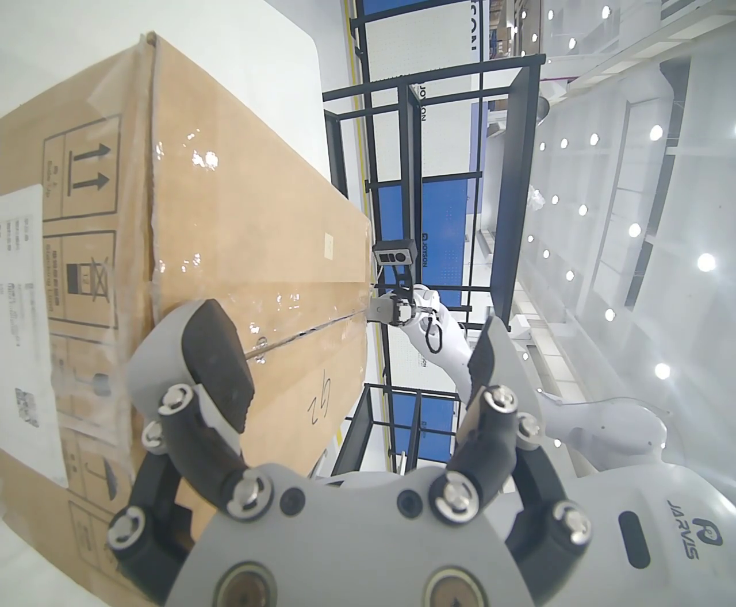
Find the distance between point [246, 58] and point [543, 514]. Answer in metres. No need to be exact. 0.51 m
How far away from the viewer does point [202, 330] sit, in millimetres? Maybe 86 mm.
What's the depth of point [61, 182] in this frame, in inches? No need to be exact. The depth is 3 in.
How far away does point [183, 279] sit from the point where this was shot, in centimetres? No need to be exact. That's 10 cm.
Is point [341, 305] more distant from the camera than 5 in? Yes
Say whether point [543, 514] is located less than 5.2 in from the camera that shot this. Yes
